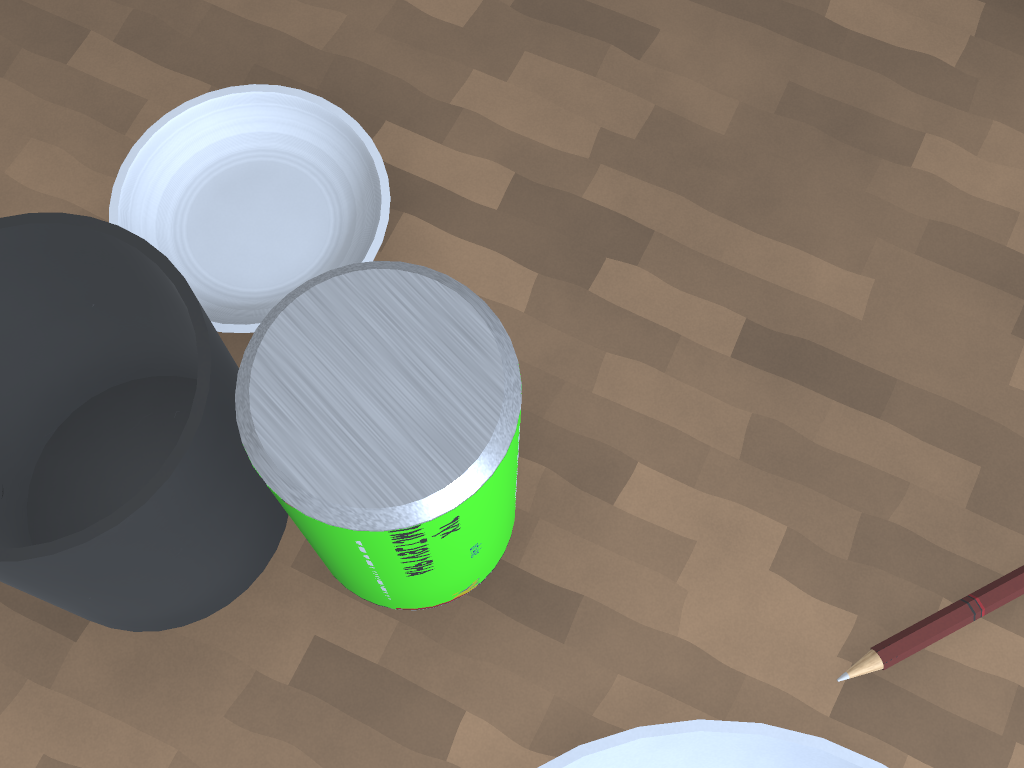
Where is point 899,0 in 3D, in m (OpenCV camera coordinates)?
(0.150, -0.149, 0.448)

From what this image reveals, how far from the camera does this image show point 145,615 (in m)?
0.338

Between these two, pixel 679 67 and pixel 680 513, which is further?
pixel 679 67

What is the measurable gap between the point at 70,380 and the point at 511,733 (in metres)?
0.178

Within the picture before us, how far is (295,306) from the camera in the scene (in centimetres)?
26.9

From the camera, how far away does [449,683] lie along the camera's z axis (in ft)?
1.179

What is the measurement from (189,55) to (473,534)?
0.242 metres

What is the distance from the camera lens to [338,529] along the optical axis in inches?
10.19

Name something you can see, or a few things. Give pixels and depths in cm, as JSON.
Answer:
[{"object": "can", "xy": [388, 428], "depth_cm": 25.9}]

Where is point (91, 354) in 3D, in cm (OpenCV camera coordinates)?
(-13.1, -0.9, 36.1)

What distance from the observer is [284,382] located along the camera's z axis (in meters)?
0.263

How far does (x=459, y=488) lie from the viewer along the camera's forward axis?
0.257 metres

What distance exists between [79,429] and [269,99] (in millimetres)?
133

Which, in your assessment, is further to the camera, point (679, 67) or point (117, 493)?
point (679, 67)

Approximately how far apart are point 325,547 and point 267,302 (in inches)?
5.12

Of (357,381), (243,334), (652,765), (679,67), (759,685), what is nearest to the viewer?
(357,381)

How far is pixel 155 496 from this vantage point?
0.264 meters

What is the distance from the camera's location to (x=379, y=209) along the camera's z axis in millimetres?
395
